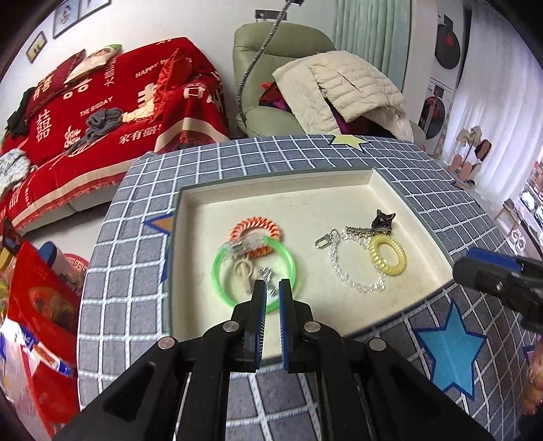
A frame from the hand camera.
depth margin the counter located at [238, 159] over the black hair clip located at [384, 219] ... 4.7 in.
measured depth of the jewelry tray located at [305, 197] ... 11.2 in.
the point at [126, 136] z distance from camera ... 29.4 in.
camera-to-point at [108, 140] distance ... 28.7 in.
the silver clasp located at [324, 242] depth estimate ... 9.2 in.
distance from camera to the point at [108, 311] ... 6.4 in.
